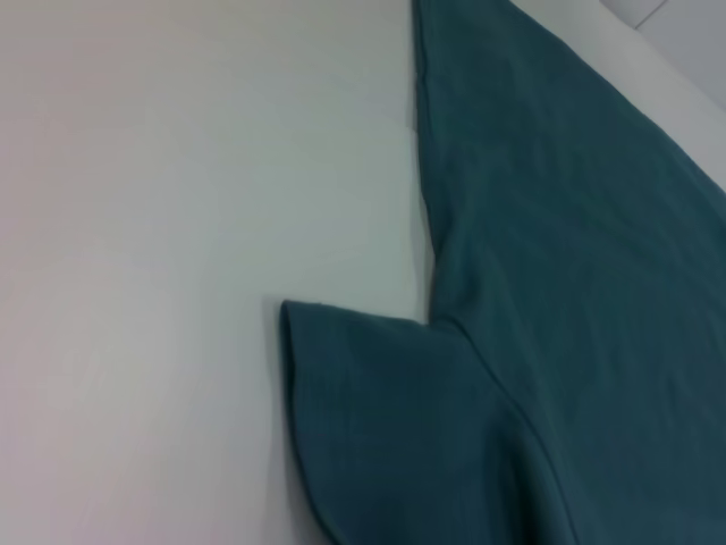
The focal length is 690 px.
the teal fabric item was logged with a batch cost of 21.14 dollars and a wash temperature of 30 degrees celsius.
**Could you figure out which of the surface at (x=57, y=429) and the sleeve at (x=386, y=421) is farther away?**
sleeve at (x=386, y=421)

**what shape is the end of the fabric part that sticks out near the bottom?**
it's a flat flap with a fairly straight edge and a rounded corner.

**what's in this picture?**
a dark teal piece of fabric, which looks like a shirt, lying on a smooth pale surface.

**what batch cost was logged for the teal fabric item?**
21.14 dollars

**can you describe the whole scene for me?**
a dark teal cloth item that looks like a garment is spread over a plain whitish surface, with a sleeve-like part sticking out near the bottom. the left side of the surface is empty, and a bit of grey with a thin line shows in the top right corner. the picture is a little soft and dim.

